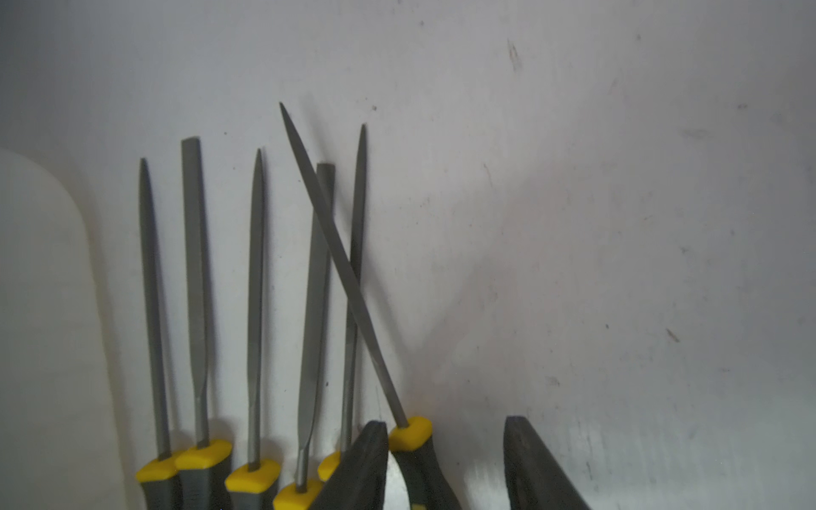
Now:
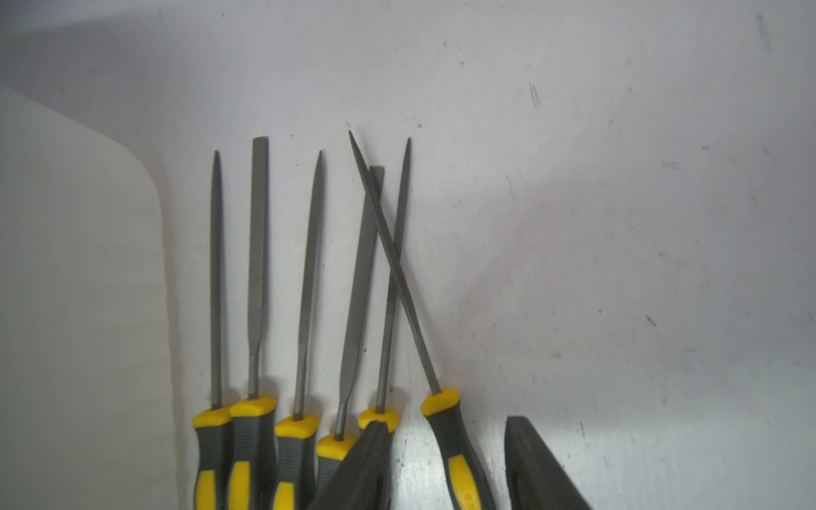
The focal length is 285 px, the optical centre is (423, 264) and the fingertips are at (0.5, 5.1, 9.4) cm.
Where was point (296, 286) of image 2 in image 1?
[242, 313]
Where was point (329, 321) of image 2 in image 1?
[284, 351]
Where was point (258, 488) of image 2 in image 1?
out of view
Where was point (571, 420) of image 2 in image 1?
[576, 459]
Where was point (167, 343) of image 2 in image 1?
[103, 387]
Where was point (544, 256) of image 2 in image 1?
[534, 260]
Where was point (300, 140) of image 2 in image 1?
[236, 138]
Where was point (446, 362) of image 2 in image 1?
[421, 395]
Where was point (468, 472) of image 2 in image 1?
out of view
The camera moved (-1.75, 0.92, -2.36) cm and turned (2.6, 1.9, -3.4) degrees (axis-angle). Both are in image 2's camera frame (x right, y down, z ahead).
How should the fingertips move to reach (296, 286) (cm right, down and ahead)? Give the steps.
Match in image 1: (242, 313)
Lens distortion: small
Corrected for the turn = (242, 313) rotated by (-2.6, -1.9, 3.4) degrees = (224, 316)
Shift in x = 224 - 296 = -72 px
Pixels from centre = 224 - 423 = -199 px
Depth = (focal length · move right - pixels from centre · move ahead) / shift = (285 · (-1.75) - (-199) · (-2.36)) / (-72) = (-498.75 - 469.64) / (-72) = -968.39 / (-72) = 13.4 cm
Right of the camera = (x - centre x) · depth / focal length = (296 - 423) · 13.4 / 285 = -6.0 cm
Down from the camera = (y - centre y) · depth / focal length = (286 - 264) · 13.4 / 285 = 1.0 cm
Offset = (right, down, depth) - fingertips = (-6.0, 1.0, 13.4) - (0.5, 5.1, 9.4) = (-6.5, -4.1, 4.0) cm
Between the fingers? no
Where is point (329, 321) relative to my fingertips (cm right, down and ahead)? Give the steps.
Match in image 1: (284, 351)
Lens distortion: small
Corrected for the turn = (284, 351) rotated by (-2.6, -1.9, 3.4) degrees = (264, 358)
Shift in x = 264 - 329 = -65 px
Pixels from centre = 264 - 423 = -159 px
Depth = (focal length · move right - pixels from centre · move ahead) / shift = (285 · (-1.75) - (-159) · (-2.36)) / (-65) = (-498.75 - 375.24) / (-65) = -873.99 / (-65) = 13.4 cm
Right of the camera ≈ -4.5 cm
Down from the camera ≈ 2.5 cm
Offset = (right, down, depth) - fingertips = (-4.5, 2.5, 13.4) - (0.5, 5.1, 9.4) = (-5.0, -2.6, 4.0) cm
Between the fingers? no
